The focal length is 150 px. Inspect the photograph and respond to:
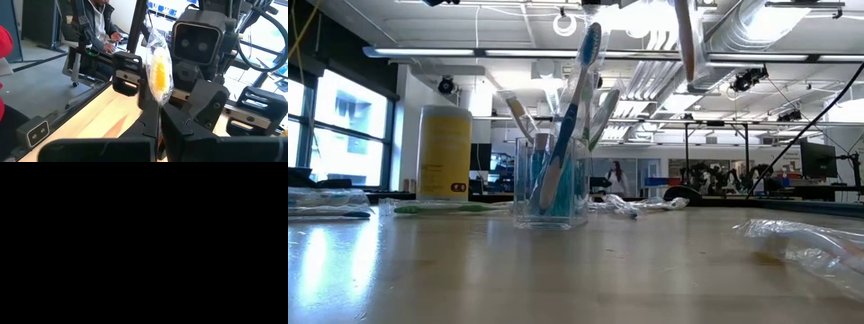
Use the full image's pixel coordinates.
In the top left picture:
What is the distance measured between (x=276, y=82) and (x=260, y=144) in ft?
10.534

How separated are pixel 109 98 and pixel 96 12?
2.899 feet

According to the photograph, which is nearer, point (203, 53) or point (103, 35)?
point (203, 53)

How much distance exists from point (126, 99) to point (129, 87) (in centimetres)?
32.1

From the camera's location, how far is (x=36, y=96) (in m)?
1.426

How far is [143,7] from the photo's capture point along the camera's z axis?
0.528 meters

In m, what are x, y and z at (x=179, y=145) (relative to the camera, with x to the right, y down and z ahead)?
(0.014, 0.028, 0.062)

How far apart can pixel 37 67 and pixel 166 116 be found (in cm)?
222.5

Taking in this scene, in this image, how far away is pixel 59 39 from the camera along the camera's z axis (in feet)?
7.866

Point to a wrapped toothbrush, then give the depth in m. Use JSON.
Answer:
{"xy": [158, 76], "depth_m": 0.100}

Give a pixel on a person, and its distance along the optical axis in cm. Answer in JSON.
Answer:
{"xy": [97, 27], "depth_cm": 117.8}

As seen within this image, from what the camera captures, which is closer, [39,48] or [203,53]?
[203,53]

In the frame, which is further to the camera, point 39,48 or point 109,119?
point 39,48

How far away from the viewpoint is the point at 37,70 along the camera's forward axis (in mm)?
1749

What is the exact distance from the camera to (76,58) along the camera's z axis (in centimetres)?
111.7

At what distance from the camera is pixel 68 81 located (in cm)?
174.5

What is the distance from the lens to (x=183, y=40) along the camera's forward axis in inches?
6.11

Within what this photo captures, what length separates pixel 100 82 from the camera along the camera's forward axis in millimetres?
1256

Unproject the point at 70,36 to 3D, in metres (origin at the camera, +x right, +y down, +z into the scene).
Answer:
(-0.527, -0.305, 0.994)
